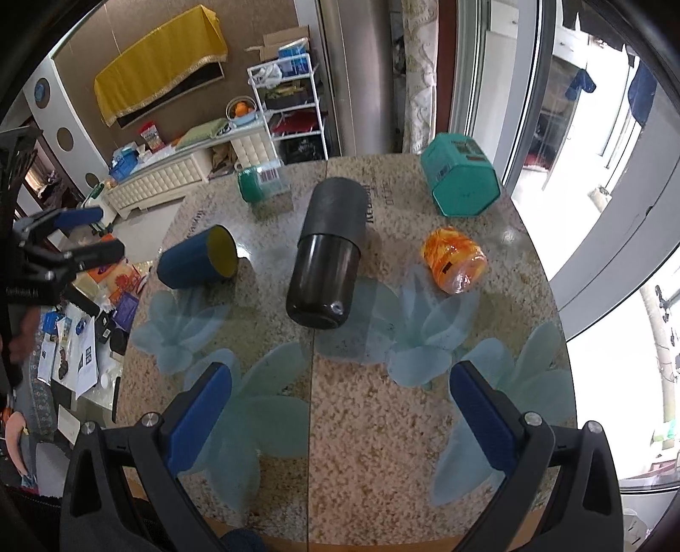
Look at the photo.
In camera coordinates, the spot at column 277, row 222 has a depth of 39.6cm.
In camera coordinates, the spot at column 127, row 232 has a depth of 174.1cm.
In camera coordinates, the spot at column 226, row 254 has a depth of 33.6cm.
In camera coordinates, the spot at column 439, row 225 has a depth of 35.5cm.
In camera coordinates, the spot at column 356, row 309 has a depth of 30.7cm.
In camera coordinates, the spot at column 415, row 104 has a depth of 102.3cm.
